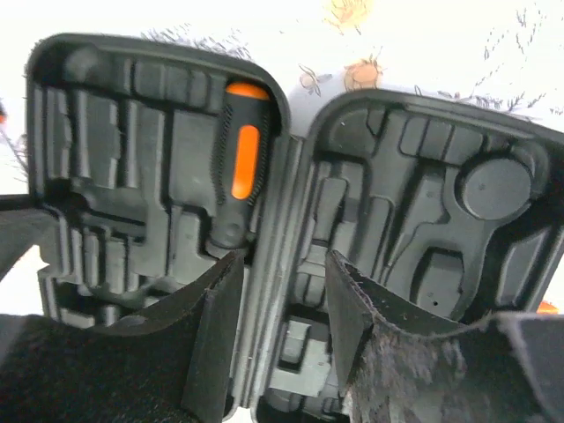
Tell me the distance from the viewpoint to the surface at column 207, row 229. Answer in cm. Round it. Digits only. 21
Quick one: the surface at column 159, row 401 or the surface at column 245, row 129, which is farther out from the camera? surface at column 245, row 129
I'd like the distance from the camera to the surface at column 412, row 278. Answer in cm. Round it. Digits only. 21
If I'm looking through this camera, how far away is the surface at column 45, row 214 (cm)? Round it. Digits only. 20
